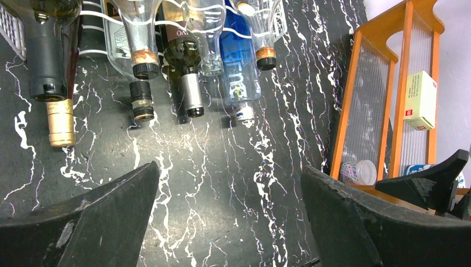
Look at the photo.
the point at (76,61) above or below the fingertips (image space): above
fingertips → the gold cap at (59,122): 274 millimetres
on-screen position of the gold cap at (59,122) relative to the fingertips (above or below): above
